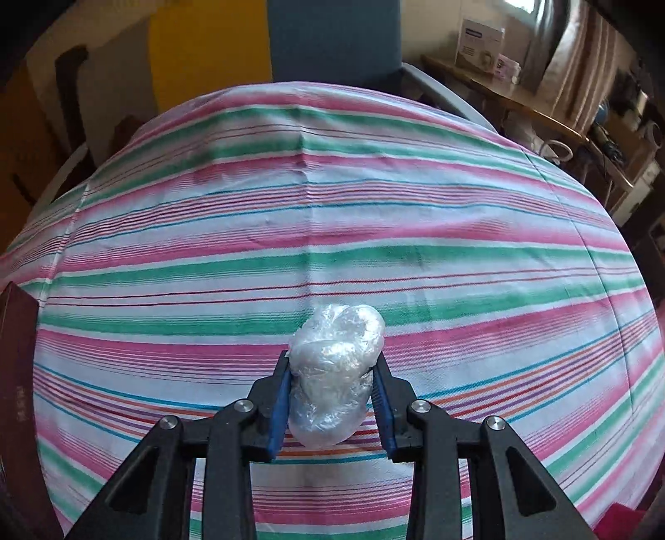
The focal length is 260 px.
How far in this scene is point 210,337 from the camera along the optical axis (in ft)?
0.45

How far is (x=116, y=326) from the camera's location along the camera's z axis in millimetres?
137

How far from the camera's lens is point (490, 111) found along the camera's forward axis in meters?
0.48

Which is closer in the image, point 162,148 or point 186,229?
point 186,229

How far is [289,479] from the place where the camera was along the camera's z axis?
10.0 centimetres

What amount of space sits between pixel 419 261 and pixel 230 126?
232mm

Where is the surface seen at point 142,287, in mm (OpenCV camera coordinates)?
(-140, 0, 153)

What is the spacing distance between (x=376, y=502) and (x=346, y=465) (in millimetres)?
27

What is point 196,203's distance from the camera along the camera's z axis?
19.2 cm

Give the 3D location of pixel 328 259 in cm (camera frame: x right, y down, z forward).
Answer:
(-0.1, -1.8, 16.3)

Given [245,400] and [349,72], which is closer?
[245,400]

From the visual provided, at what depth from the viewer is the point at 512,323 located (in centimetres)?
13.9

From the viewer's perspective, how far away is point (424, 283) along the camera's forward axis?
0.509 ft

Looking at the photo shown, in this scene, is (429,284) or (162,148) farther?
(162,148)

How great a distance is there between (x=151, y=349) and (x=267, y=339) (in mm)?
81

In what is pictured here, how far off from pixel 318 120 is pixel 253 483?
1.009 feet

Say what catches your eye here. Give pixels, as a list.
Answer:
- crumpled clear plastic wad (336, 373)

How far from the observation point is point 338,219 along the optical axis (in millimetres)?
180
